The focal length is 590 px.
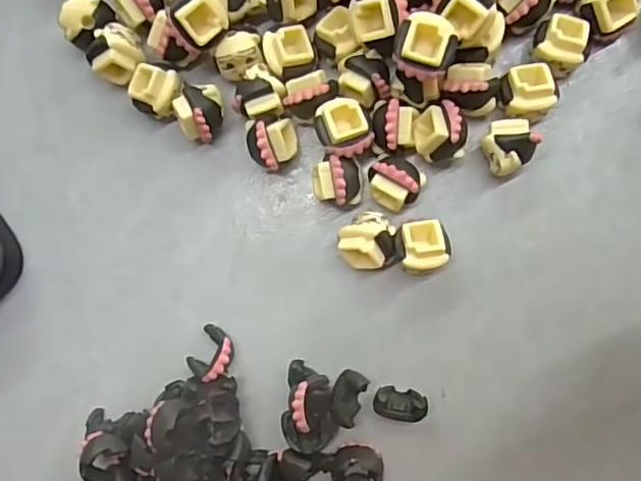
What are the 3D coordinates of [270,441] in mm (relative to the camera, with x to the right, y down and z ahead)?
(-15, 62, 185)

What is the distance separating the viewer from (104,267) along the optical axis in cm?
19.3

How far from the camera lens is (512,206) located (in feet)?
0.593

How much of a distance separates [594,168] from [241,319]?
0.118m

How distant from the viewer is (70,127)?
0.196 meters

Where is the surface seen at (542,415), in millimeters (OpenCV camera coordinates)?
(66, 52, 177)

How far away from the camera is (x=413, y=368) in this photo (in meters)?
0.182

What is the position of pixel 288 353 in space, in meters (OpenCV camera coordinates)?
(-0.010, 0.035, 0.186)

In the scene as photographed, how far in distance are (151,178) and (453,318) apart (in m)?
0.106

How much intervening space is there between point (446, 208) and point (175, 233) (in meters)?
0.086

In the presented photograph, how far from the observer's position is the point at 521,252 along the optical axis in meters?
0.180

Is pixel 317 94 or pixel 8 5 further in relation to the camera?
pixel 8 5

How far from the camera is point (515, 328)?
180 millimetres

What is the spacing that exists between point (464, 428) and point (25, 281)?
146mm

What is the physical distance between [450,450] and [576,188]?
88mm

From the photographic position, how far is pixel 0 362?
0.195 metres

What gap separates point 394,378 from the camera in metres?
0.182

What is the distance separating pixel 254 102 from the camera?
176 mm

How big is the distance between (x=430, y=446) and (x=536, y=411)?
34mm
